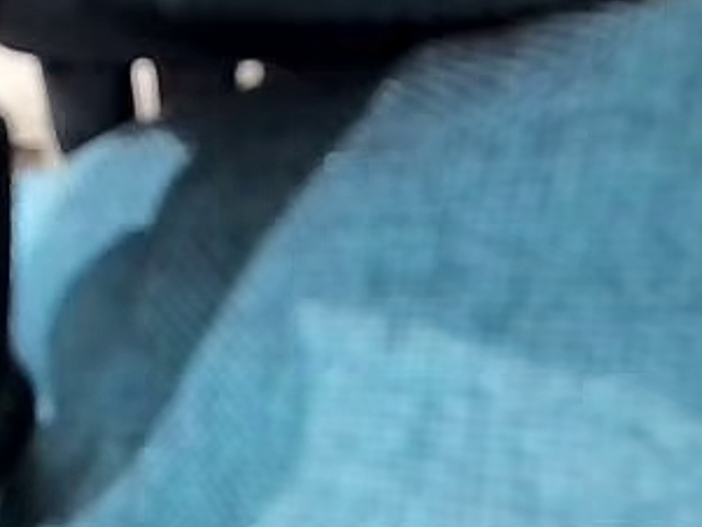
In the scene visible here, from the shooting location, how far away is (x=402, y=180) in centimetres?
7.4

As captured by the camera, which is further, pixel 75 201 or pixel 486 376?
pixel 75 201

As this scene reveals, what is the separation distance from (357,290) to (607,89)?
3.2cm

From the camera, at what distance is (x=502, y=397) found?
0.066 meters

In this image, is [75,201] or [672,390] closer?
[672,390]

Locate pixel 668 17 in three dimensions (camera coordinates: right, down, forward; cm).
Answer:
(3.1, -2.5, 7.1)

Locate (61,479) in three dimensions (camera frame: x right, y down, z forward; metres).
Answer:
(-0.034, 0.025, 0.081)

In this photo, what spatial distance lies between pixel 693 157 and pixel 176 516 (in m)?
0.063

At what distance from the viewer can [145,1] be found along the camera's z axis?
64 millimetres

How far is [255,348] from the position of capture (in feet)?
0.244

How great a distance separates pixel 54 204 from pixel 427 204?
53mm

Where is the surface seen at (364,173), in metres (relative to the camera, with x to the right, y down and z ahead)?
(0.001, -0.010, 0.075)

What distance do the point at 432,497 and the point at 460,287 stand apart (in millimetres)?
19

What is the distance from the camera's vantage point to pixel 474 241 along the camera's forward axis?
0.230ft

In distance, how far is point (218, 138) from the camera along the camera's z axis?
0.083m

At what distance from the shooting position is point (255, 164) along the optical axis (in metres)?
0.080

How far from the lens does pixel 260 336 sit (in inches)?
2.93

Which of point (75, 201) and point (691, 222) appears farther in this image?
point (75, 201)

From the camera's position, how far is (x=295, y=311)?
0.074 metres
